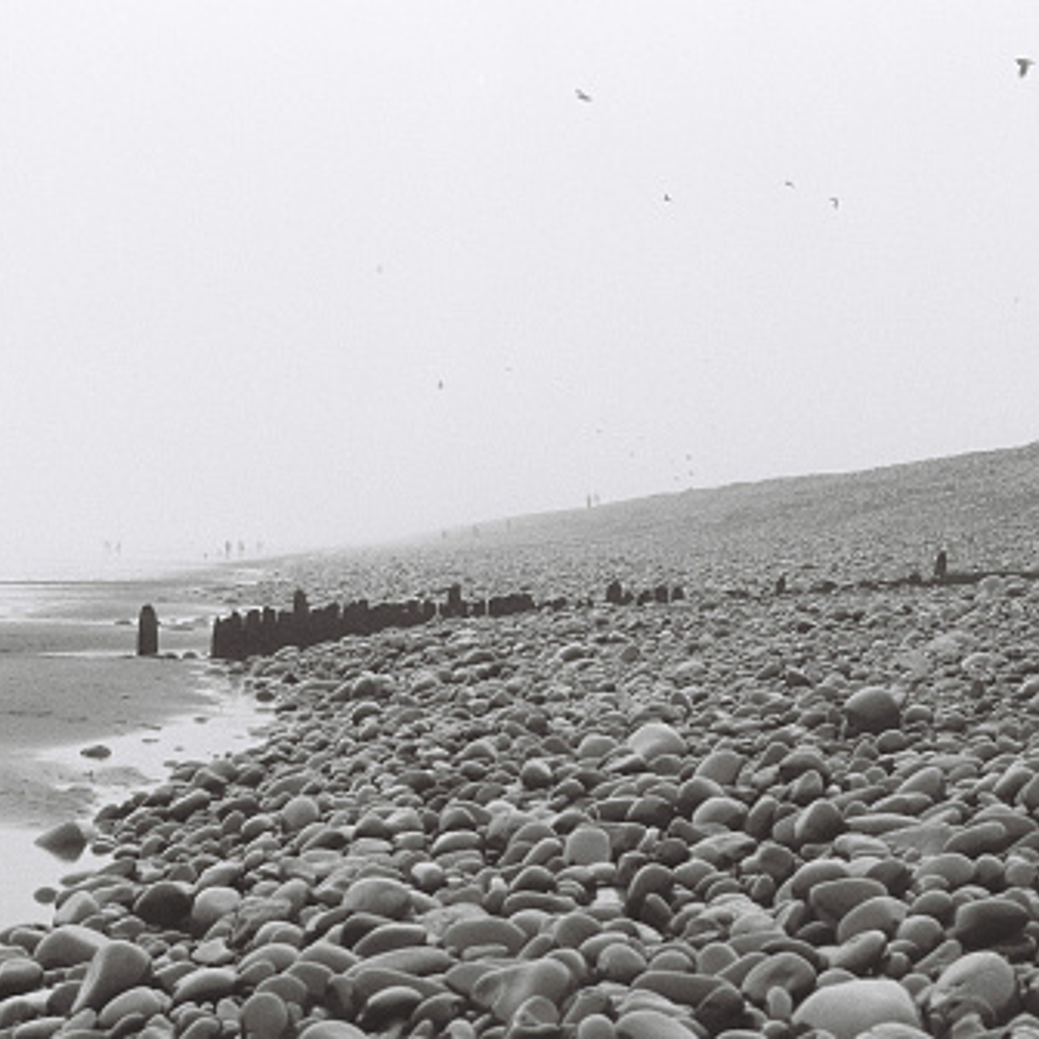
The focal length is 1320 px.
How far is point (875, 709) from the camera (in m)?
7.281
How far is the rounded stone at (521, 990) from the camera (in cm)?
427.0
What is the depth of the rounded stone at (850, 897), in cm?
472.7
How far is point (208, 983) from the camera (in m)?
4.551
